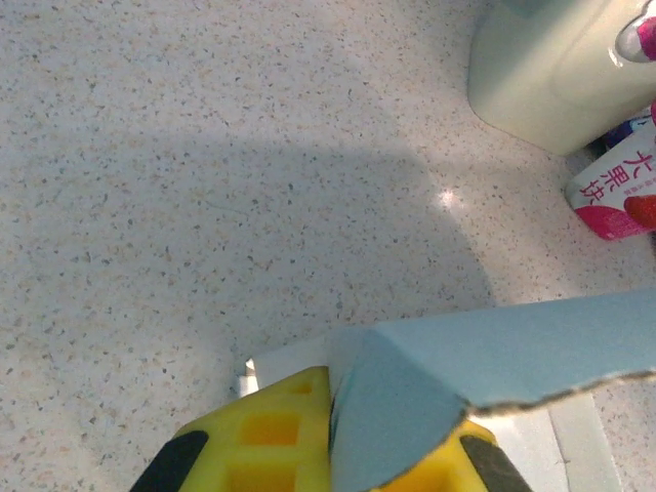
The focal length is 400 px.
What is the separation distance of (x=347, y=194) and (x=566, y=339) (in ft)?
0.712

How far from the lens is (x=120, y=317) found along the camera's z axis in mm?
205

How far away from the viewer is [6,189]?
21.2cm

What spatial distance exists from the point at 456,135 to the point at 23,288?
12.30 inches

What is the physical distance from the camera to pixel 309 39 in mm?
321

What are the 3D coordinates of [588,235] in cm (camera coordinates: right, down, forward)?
(22.1, -0.9, 33.5)

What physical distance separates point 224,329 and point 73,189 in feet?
0.382

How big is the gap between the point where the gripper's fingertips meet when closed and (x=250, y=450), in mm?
36

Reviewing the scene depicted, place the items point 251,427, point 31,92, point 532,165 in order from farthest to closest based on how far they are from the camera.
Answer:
point 532,165 → point 31,92 → point 251,427

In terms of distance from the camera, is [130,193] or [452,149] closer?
[130,193]

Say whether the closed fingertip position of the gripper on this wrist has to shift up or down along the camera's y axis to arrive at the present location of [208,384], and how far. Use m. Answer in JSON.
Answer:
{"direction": "down", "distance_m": 0.038}

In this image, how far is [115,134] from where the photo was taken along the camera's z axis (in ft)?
0.791

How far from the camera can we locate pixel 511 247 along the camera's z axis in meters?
0.304

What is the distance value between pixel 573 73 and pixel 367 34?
6.52 inches

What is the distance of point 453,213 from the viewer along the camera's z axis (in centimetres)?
29.8

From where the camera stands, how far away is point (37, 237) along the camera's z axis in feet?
0.680

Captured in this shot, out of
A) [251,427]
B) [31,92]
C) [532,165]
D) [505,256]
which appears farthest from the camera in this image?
[532,165]

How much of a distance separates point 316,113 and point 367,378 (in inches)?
10.11

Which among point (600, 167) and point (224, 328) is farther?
point (600, 167)

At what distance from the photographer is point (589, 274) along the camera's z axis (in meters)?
0.318

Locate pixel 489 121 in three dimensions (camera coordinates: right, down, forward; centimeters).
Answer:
(14.0, -10.8, 34.5)

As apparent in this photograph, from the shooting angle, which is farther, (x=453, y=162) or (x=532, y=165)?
(x=532, y=165)

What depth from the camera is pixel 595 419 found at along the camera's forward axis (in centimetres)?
24.3

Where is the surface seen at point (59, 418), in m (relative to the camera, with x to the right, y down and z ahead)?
(-0.124, 0.080, 0.182)

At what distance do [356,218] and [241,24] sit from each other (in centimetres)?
17.8

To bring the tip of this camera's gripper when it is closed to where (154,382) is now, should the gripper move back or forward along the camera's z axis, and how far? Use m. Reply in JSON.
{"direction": "forward", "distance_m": 0.106}

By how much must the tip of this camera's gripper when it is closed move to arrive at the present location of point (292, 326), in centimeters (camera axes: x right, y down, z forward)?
(-2.2, 1.3, 13.8)
